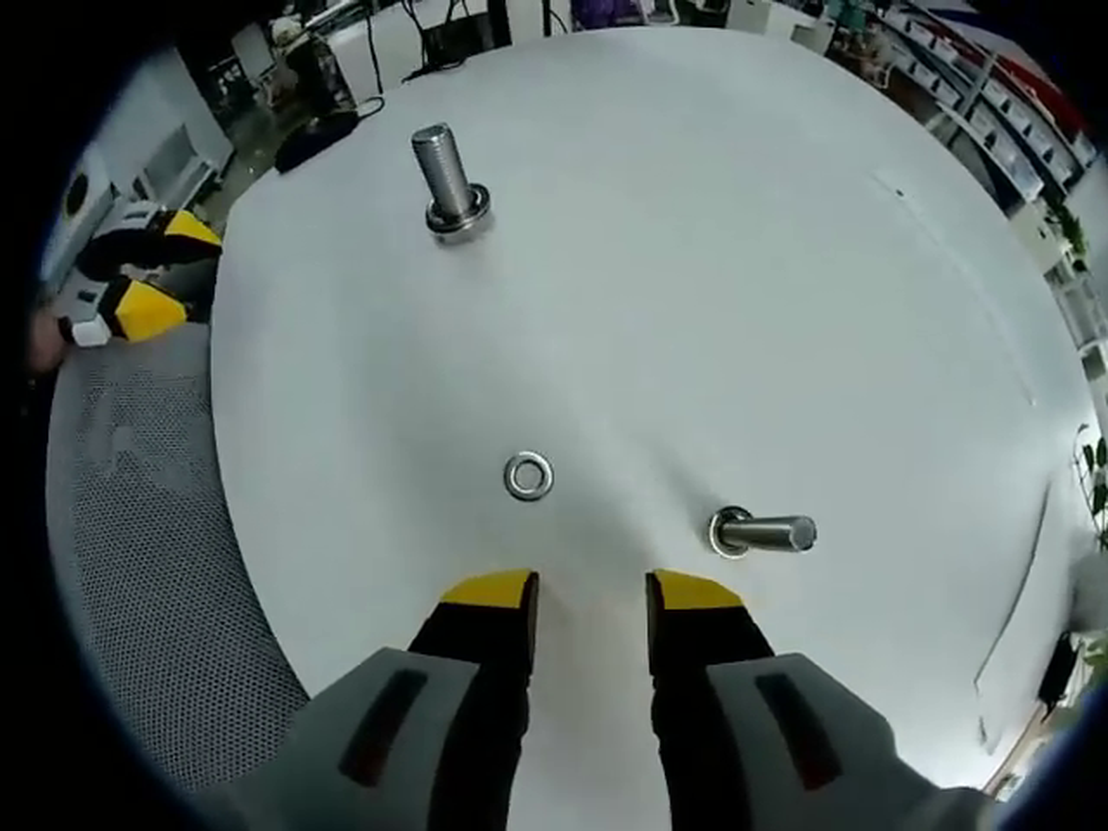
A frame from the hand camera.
Tell me the width of the small metal washer at x=525, y=459 in the real world. [centimeters] Roughly is fine.
2 centimetres
